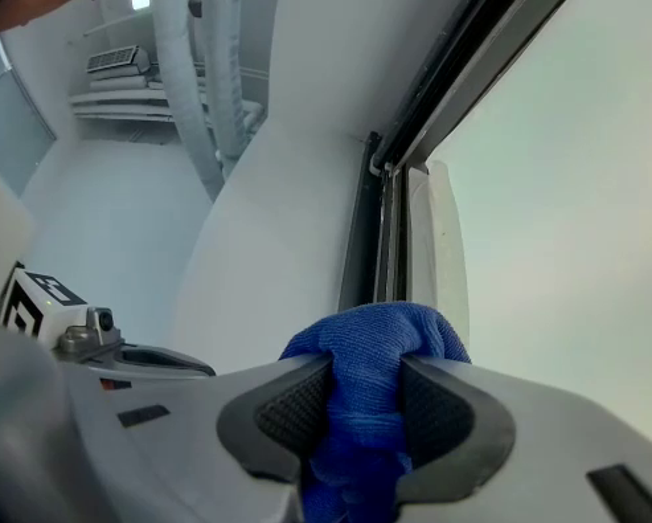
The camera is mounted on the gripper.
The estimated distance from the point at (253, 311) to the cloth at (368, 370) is 24.3 centimetres.
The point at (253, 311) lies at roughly 29.8 centimetres from the camera.
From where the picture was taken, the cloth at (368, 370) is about 9.4 centimetres away.
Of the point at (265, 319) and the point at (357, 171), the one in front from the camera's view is the point at (265, 319).
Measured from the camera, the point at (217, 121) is 62.4 centimetres away.
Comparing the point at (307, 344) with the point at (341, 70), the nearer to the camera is the point at (307, 344).
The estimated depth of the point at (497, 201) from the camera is 16.9 centimetres.
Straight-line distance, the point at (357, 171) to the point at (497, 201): 30.8 centimetres.
